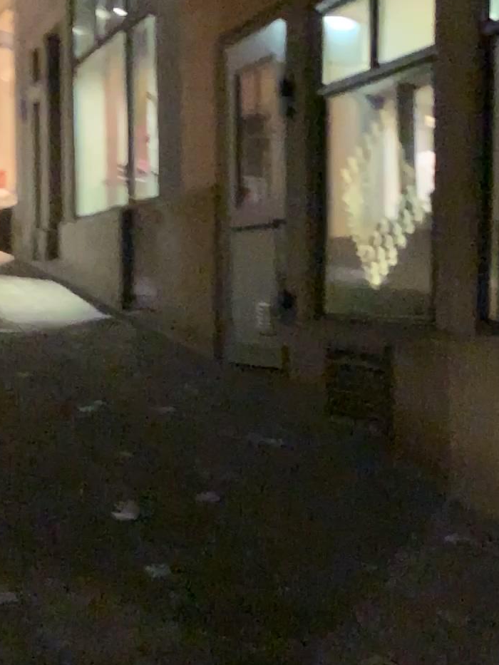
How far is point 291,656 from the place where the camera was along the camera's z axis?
301cm

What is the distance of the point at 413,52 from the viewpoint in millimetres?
4731

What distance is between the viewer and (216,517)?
410cm

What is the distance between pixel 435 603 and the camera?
11.0 ft

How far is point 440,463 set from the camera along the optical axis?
453cm

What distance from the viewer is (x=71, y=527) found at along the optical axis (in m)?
3.96

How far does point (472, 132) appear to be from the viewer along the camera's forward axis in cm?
437

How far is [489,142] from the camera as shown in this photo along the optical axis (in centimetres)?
437
